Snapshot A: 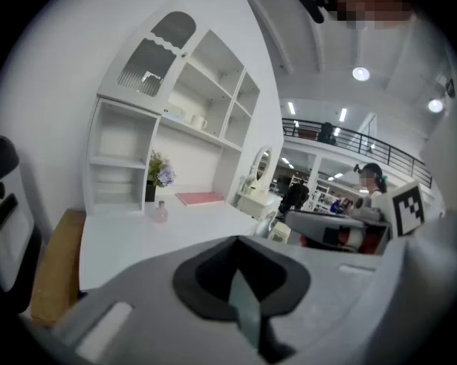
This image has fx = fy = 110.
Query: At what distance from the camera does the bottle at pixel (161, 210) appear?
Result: 508 mm
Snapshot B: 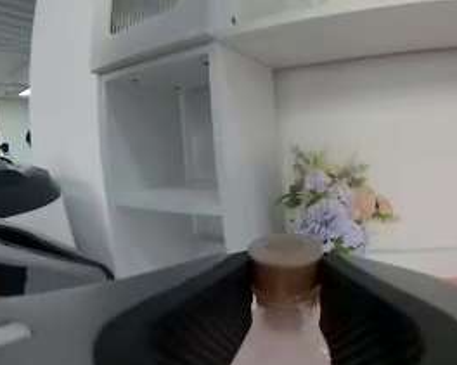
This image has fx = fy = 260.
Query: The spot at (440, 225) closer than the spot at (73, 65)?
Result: yes
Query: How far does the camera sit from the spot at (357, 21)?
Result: 273 mm
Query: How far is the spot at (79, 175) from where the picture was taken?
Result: 1069 mm
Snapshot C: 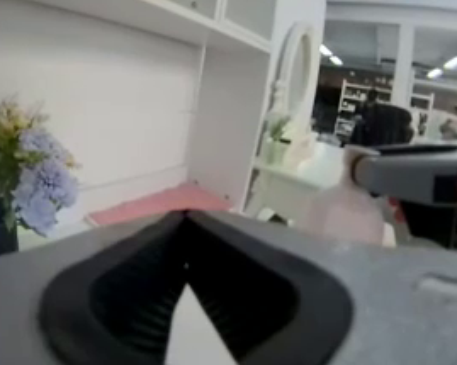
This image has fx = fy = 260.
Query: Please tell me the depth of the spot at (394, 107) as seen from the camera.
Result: 2039 mm
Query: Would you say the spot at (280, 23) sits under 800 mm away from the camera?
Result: no
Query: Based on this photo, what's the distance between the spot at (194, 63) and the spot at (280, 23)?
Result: 758 mm
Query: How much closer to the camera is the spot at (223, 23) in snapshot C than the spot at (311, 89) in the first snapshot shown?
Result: 1673 mm
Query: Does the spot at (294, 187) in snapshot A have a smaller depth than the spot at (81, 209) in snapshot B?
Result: no
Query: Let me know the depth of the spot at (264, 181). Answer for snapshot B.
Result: 499 mm
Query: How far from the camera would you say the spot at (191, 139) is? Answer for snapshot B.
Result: 698 mm
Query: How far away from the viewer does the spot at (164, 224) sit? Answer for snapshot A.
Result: 516 mm
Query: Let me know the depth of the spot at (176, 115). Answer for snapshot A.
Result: 549 mm
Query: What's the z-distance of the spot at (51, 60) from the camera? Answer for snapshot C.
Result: 387 mm
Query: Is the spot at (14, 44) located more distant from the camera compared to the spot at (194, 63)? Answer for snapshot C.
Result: no
